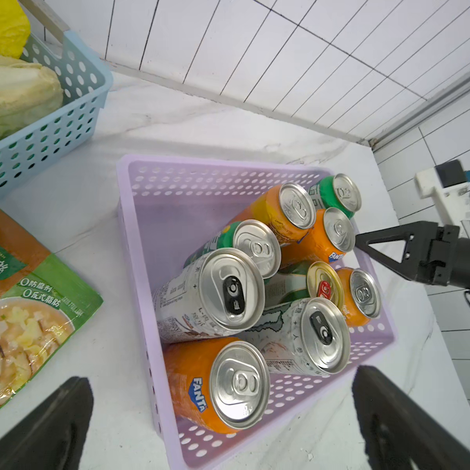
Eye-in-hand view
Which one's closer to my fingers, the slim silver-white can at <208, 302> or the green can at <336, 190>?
slim silver-white can
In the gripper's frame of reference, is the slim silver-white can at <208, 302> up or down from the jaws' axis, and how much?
down by 1.0 inches
